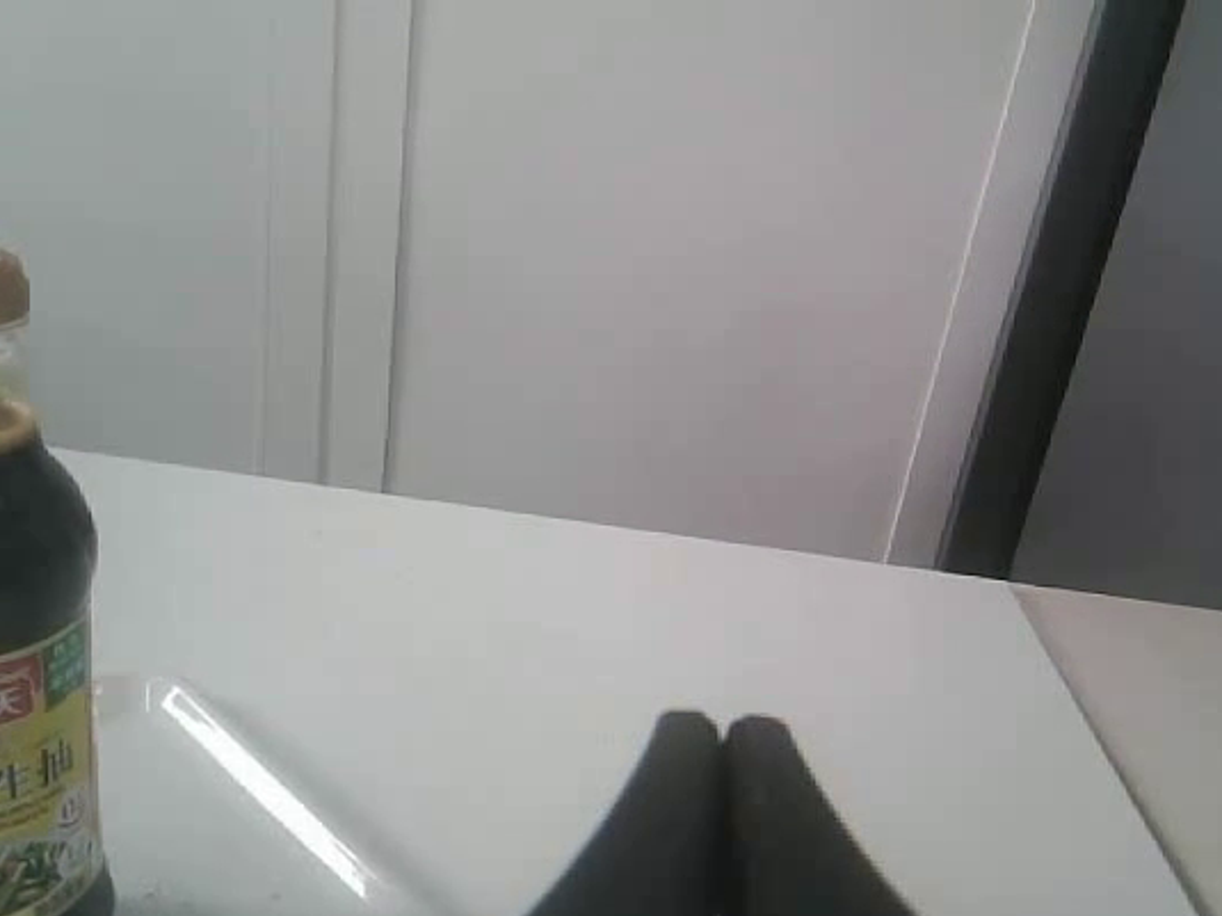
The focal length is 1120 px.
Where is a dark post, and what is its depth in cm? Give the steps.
Pixel: (1063, 275)
Opposite edges: (1024, 273), (1095, 294)
Apparent size = √((1095 - 1024)² + (294 - 273)²) = 74 px
Real size ≈ 7.1 cm
Depth = focal length × real size / apparent size = 1120 × 7.1 / 74 = 107.5 cm
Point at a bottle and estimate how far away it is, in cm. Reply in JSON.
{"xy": [37, 757], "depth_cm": 31.8}
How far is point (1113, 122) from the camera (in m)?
1.03
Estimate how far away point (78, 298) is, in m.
1.11
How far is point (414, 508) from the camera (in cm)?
72.5
